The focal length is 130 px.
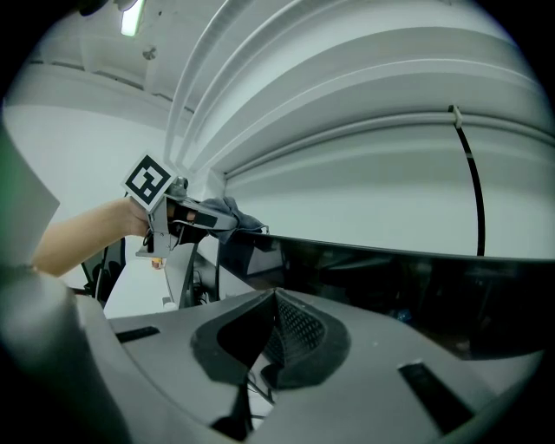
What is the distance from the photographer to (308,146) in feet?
2.215

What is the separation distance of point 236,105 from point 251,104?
196 millimetres

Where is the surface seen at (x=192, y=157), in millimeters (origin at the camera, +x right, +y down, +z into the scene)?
(-1190, -923, 1531)

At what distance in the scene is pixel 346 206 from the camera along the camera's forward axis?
0.504 meters

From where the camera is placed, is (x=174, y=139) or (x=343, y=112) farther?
(x=174, y=139)

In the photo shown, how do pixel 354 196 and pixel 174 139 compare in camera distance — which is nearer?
pixel 354 196

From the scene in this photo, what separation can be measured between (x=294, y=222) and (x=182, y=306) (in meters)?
0.595

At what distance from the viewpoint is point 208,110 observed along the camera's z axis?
0.716 m

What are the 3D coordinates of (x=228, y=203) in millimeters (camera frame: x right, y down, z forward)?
(-93, -38, 236)

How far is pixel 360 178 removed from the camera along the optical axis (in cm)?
47.6

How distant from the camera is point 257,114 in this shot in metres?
0.725

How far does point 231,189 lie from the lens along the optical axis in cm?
124.6

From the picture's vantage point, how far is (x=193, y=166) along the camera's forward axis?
1555 millimetres

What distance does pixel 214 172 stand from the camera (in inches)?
49.45

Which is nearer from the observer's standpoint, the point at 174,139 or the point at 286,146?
the point at 286,146

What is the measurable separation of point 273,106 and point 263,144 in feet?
0.832

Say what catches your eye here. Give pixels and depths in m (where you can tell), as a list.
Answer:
- cloth [231,207]: 0.234 m
- monitor [398,287]

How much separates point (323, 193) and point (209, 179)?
1.174 m
